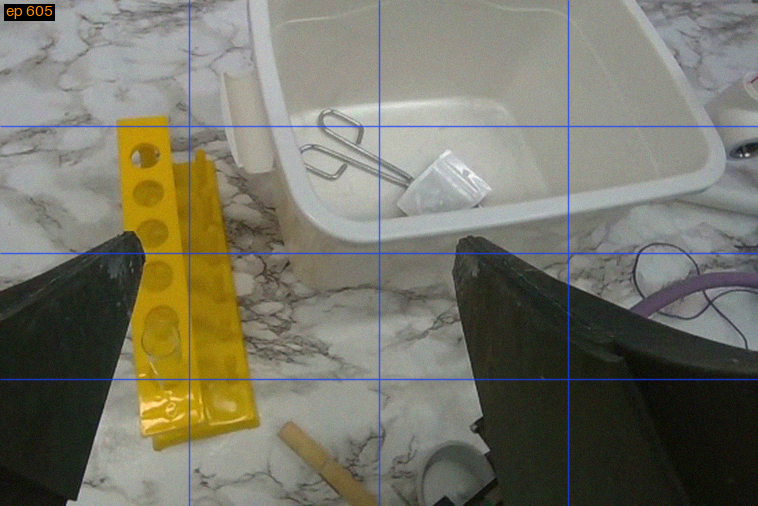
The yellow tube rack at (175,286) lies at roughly 14 inches from the camera.
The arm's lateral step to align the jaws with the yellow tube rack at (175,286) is 4 inches to the left.
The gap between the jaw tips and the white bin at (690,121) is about 15 inches.
